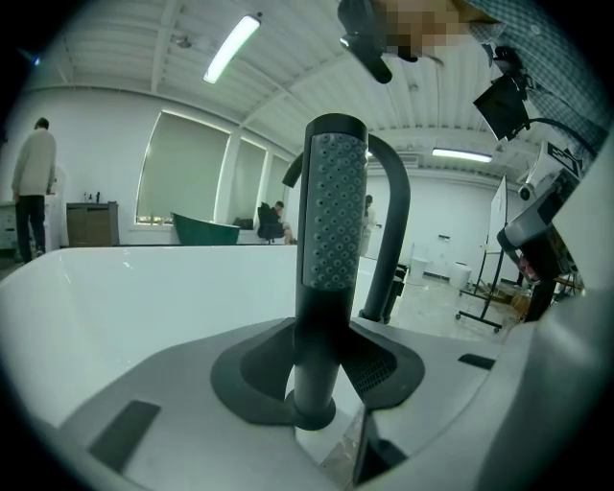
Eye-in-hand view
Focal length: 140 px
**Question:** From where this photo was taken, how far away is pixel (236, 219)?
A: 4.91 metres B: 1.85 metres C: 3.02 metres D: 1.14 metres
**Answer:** C

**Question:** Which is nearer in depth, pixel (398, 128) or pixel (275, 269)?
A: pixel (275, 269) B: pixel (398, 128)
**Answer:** A

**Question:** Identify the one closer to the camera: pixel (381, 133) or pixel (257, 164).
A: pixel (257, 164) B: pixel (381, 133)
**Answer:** B

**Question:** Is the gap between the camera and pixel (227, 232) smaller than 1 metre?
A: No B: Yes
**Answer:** A

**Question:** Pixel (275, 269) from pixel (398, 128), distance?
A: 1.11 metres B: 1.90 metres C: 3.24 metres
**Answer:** C

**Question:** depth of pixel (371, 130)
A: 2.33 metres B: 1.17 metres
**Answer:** A

